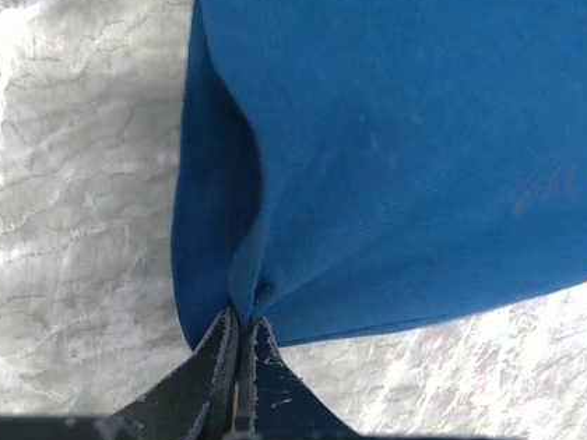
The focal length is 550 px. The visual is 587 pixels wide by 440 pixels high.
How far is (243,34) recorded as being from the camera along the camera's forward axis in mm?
169

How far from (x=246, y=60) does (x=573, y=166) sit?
0.16m

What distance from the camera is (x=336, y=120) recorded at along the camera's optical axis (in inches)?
7.37

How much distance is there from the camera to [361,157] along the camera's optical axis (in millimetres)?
194

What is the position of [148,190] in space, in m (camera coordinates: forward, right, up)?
(0.166, -0.044, 0.009)

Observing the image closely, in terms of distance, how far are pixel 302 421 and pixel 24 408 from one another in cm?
12.6

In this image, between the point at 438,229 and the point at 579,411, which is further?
the point at 579,411

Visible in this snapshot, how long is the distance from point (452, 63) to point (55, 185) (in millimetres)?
142

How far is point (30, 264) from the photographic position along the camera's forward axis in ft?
0.51

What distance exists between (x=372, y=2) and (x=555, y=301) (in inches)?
7.04

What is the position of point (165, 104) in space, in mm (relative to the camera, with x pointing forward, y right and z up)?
(163, -38, 34)

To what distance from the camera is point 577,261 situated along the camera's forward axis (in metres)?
0.27

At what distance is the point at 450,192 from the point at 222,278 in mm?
96

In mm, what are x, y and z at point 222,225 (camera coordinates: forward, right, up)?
(179, -23, -2)

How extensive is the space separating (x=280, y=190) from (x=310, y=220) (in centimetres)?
1.6

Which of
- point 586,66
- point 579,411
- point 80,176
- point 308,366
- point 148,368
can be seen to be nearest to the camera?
point 80,176

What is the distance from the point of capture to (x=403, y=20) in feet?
0.62

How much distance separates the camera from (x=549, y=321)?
27.8 cm

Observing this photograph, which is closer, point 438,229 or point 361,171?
point 361,171

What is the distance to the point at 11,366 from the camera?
159 millimetres

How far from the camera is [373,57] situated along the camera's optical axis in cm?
18.8

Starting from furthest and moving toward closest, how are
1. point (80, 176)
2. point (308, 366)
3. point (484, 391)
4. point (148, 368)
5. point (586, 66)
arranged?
point (484, 391) → point (586, 66) → point (308, 366) → point (148, 368) → point (80, 176)

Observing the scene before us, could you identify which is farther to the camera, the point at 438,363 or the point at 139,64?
the point at 438,363
